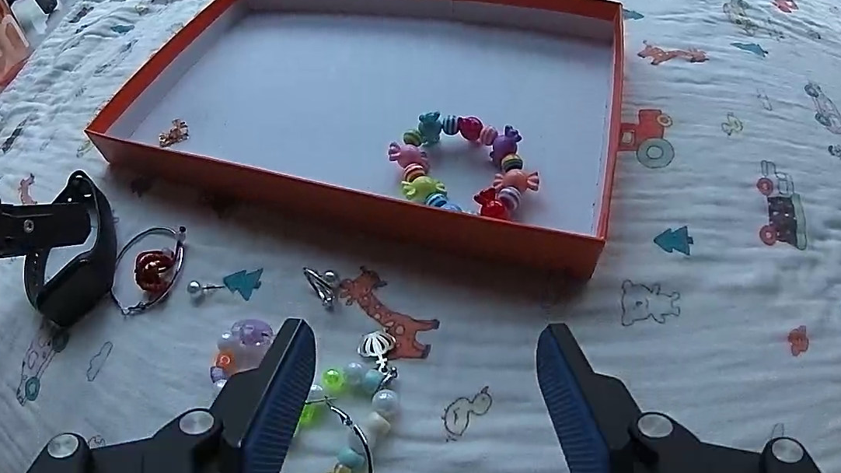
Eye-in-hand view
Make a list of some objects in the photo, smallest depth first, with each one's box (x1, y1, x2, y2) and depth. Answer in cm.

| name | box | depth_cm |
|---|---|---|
| silver earring | [302, 267, 341, 310] | 20.0 |
| colorful bead bracelet | [387, 111, 539, 219] | 20.5 |

